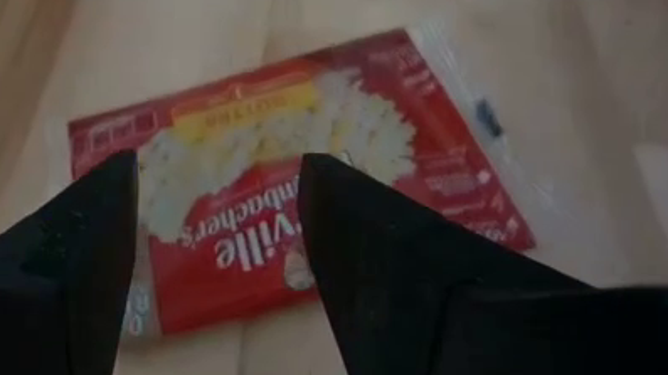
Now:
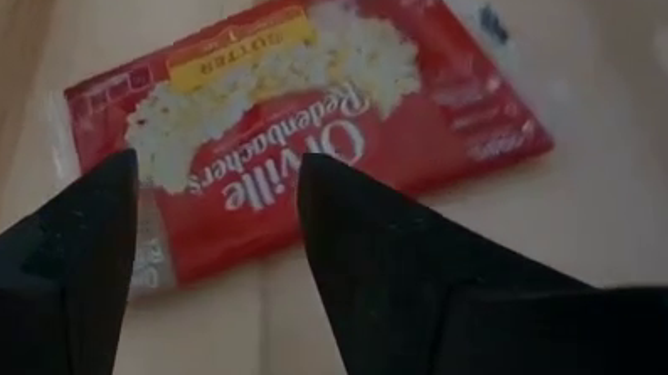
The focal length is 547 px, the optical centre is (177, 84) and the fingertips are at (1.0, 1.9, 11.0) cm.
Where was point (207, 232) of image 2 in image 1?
[195, 286]
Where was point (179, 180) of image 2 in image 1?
[173, 230]
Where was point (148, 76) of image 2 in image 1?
[153, 121]
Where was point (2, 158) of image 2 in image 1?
out of view
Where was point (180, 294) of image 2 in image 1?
[162, 345]
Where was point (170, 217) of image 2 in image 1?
[160, 267]
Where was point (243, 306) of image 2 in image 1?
[222, 364]
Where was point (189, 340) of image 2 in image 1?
out of view
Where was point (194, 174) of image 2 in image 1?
[188, 225]
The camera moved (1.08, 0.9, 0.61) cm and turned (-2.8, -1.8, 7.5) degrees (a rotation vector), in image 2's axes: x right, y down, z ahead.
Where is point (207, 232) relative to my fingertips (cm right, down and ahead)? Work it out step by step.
In image 1: (195, 286)
Lens distortion: small
Corrected for the turn = (195, 286) rotated by (2.8, 1.8, -7.5) degrees = (236, 252)
Parallax in x = 236 - 207 = 29 px
Pixels from centre = 236 - 177 = 59 px
Depth = (focal length · move right - pixels from centre · move ahead) / parallax = (547 · 1.08 - 59 · 0.61) / 29 = (590.76 - 35.99) / 29 = 554.77 / 29 = 19.1 cm
Right of the camera = (x - centre x) · depth / focal length = (207 - 177) · 19.1 / 547 = 1.0 cm
Down from the camera = (y - centre y) · depth / focal length = (232 - 84) · 19.1 / 547 = 5.2 cm
From the fingertips = (right, down, depth) - fingertips = (1.0, 5.2, 19.1) - (1.0, 1.9, 11.0) = (0.0, 3.3, 8.1) cm
Between the fingers? no
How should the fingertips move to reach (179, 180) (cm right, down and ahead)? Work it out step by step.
In image 1: (173, 230)
Lens distortion: small
Corrected for the turn = (173, 230) rotated by (2.8, 1.8, -7.5) degrees = (207, 200)
Parallax in x = 207 - 179 = 28 px
Pixels from centre = 207 - 177 = 30 px
Depth = (focal length · move right - pixels from centre · move ahead) / parallax = (547 · 1.08 - 30 · 0.61) / 28 = (590.76 - 18.3) / 28 = 572.46 / 28 = 20.4 cm
Right of the camera = (x - centre x) · depth / focal length = (179 - 177) · 20.4 / 547 = 0.1 cm
Down from the camera = (y - centre y) · depth / focal length = (180 - 84) · 20.4 / 547 = 3.6 cm
From the fingertips = (right, down, depth) - fingertips = (0.1, 3.6, 20.4) - (1.0, 1.9, 11.0) = (-0.9, 1.7, 9.4) cm
Between the fingers? no
